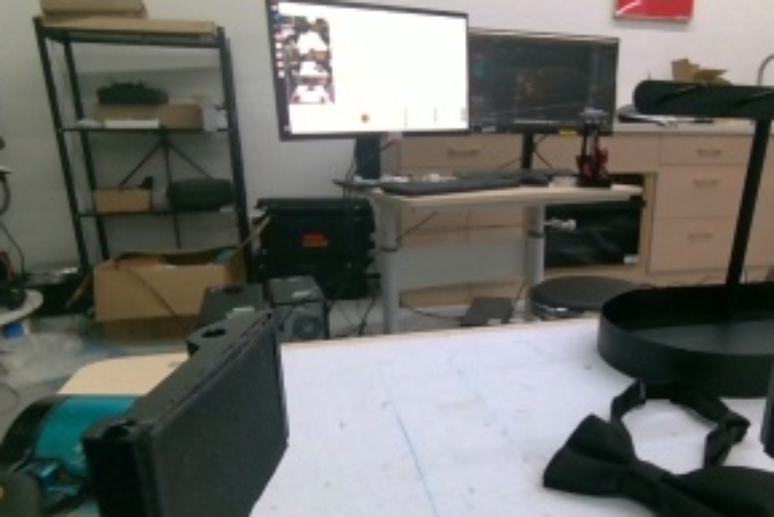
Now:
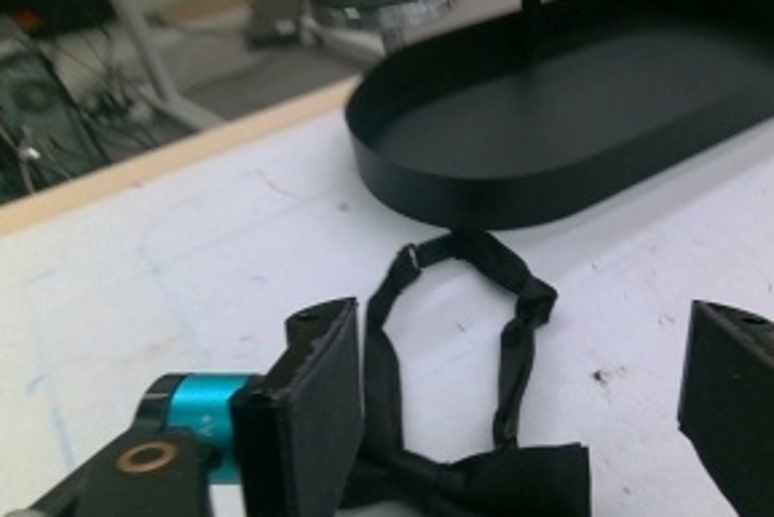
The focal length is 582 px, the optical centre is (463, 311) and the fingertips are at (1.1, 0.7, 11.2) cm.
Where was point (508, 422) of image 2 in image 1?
[714, 461]
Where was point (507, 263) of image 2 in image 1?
[713, 402]
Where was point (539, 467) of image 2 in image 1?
[739, 477]
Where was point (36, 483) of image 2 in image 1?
[387, 444]
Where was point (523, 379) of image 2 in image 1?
[723, 453]
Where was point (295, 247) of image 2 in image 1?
[554, 379]
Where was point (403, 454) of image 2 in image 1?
[638, 462]
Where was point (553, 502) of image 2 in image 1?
[748, 498]
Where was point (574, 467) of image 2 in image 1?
[764, 481]
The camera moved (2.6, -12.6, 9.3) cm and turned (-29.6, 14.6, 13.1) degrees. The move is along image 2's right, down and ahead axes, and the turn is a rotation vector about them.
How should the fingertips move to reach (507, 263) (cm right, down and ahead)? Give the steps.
Same point in image 1: (713, 402)
Lens distortion: small
With the camera's turn undone = (713, 402) rotated by (29.6, -14.6, -13.1) degrees = (540, 52)
Disparity in y = 52 - 263 = -211 px
Pixels from centre = 52 - 311 = -259 px
Depth = (focal length * move down - pixels from centre * move ahead) / disparity = (582 * (-12.6) - (-259) * 9.3) / (-211) = (-7333.2 - (-2408.7)) / (-211) = -4924.5 / (-211) = 23.3 cm
Right of the camera = (x - centre x) * depth / focal length = (507 - 463) * 23.3 / 582 = 1.8 cm
Down from the camera = (y - centre y) * depth / focal length = (263 - 311) * 23.3 / 582 = -1.9 cm
From the fingertips = (right, down, depth) - fingertips = (1.8, -1.9, 23.3) - (1.1, 0.7, 11.2) = (0.7, -2.6, 12.1) cm
Would the fingertips close on that exact spot? no
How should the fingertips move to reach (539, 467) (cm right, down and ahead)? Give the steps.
Same point in image 1: (739, 477)
Lens distortion: small
With the camera's turn undone = (739, 477) rotated by (29.6, -14.6, -13.1) degrees = (568, 123)
Disparity in y = 123 - 467 = -344 px
Pixels from centre = 123 - 311 = -188 px
Depth = (focal length * move down - pixels from centre * move ahead) / disparity = (582 * (-12.6) - (-188) * 9.3) / (-344) = (-7333.2 - (-1748.4)) / (-344) = -5584.8 / (-344) = 16.2 cm
Right of the camera = (x - centre x) * depth / focal length = (539 - 463) * 16.2 / 582 = 2.1 cm
Down from the camera = (y - centre y) * depth / focal length = (467 - 311) * 16.2 / 582 = 4.3 cm
From the fingertips = (right, down, depth) - fingertips = (2.1, 4.3, 16.2) - (1.1, 0.7, 11.2) = (1.0, 3.6, 5.0) cm
Would the fingertips close on that exact spot? no
